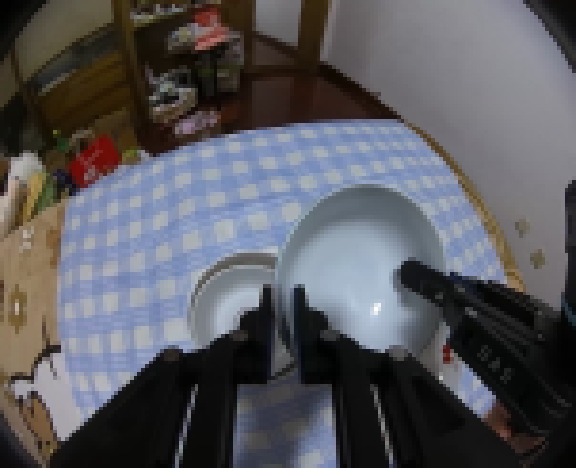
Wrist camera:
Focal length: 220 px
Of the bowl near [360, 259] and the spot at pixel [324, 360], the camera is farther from the bowl near [360, 259].
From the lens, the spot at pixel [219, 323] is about 21.4 cm away.
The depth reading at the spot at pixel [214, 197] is 32.3 cm.
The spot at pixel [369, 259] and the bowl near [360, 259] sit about 0.8 cm from each other.
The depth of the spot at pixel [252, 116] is 119.8 cm.
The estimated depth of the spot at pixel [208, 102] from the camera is 115.5 cm.
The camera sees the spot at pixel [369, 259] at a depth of 14.9 cm.
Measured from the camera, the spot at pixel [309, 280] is 13.9 cm away.
